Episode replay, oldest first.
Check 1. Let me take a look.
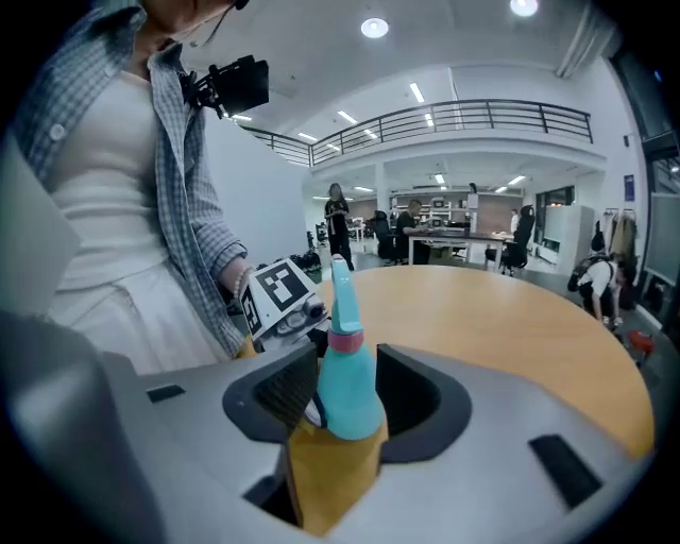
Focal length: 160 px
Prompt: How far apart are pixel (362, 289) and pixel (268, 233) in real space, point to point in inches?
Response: 89.3 inches

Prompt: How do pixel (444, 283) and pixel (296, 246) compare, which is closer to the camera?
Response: Pixel (444, 283)

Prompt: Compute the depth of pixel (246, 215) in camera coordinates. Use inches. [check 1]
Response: 76.0 inches

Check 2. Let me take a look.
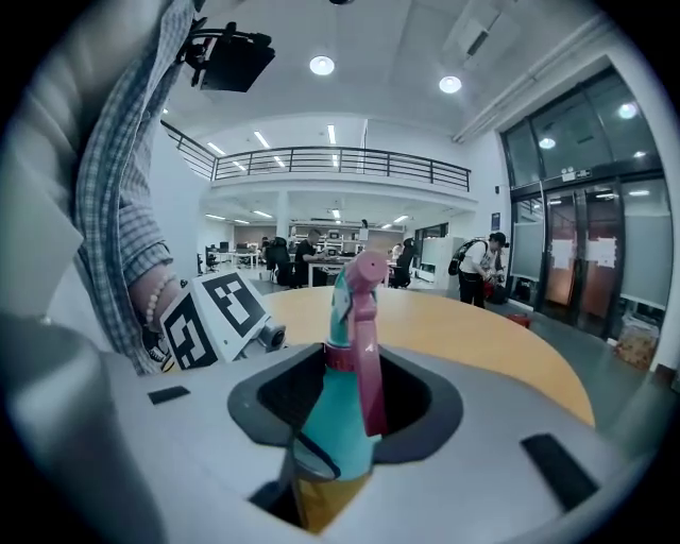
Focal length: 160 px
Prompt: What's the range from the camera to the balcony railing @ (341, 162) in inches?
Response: 144.8 inches

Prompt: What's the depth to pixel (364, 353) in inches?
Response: 3.2 inches

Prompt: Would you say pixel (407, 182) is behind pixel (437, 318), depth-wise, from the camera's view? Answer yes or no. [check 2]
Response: Yes

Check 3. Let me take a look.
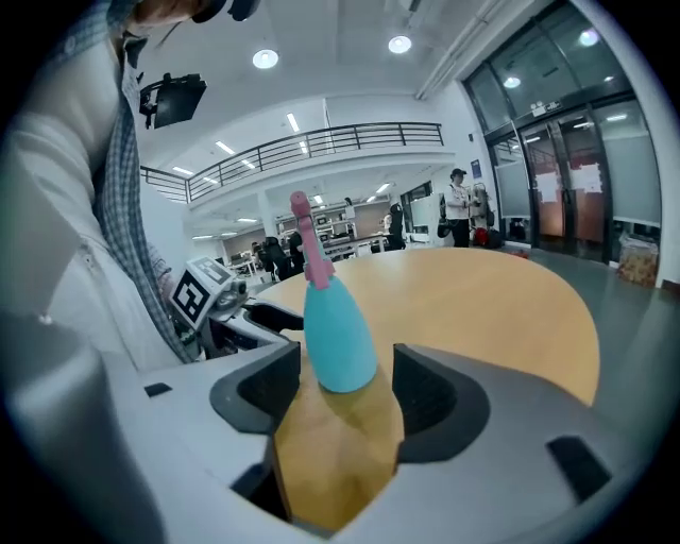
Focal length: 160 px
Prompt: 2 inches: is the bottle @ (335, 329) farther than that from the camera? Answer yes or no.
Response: Yes

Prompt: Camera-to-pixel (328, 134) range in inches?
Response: 132.3 inches

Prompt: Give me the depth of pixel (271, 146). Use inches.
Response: 134.5 inches

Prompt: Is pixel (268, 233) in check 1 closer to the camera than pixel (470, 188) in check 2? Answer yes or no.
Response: Yes

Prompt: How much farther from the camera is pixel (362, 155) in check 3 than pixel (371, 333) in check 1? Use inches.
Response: 117.9 inches

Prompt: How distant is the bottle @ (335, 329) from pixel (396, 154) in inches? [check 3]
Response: 175.3 inches

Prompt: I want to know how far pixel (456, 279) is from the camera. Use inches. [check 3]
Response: 13.8 inches

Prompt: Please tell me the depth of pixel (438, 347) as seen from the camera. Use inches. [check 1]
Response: 9.8 inches

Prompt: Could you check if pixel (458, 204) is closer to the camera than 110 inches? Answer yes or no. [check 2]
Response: No

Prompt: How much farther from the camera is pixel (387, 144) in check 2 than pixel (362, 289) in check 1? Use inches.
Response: 115.4 inches

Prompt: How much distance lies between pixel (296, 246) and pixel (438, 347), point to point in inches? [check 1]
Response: 117.8 inches

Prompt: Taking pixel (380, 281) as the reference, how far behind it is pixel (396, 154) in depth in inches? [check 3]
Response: 113.8 inches

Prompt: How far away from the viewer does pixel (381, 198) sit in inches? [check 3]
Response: 201.3 inches

